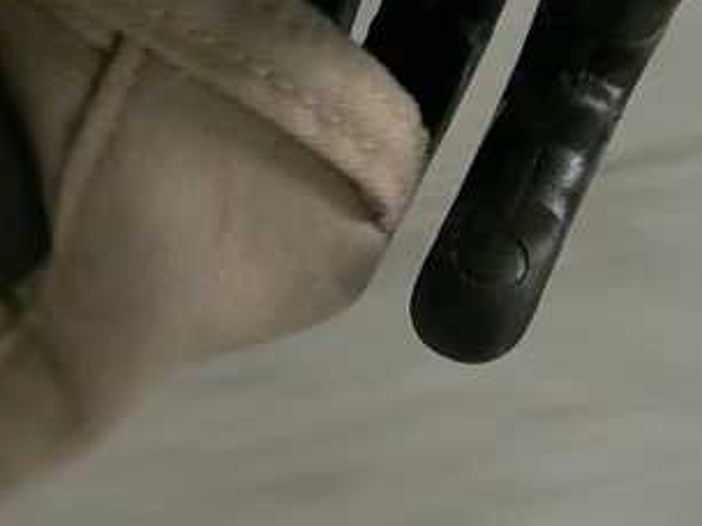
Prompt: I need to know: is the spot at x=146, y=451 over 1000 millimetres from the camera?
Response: No.

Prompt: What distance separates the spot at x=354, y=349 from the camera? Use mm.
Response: 555 millimetres.

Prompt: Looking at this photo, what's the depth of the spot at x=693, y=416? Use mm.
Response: 586 millimetres.

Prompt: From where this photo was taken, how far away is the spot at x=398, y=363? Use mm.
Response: 557 millimetres.

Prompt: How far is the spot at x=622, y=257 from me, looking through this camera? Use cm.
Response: 61.6 centimetres.

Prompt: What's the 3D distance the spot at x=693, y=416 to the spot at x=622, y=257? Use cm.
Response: 10.7 centimetres.

